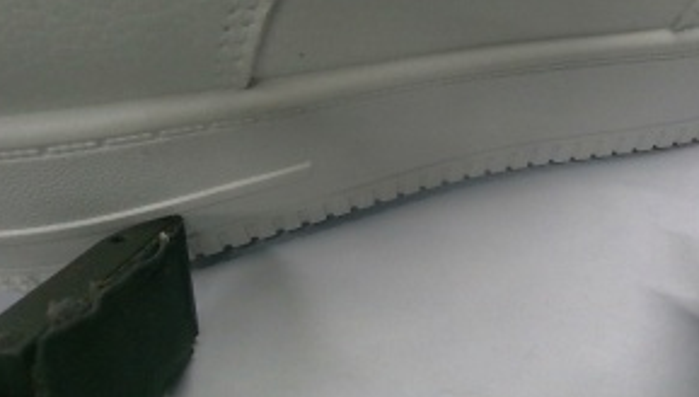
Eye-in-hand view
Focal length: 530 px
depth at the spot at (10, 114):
7.4 cm
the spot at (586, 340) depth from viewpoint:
9.3 cm
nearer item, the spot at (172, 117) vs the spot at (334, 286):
the spot at (172, 117)
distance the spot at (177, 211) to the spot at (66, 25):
2.9 cm
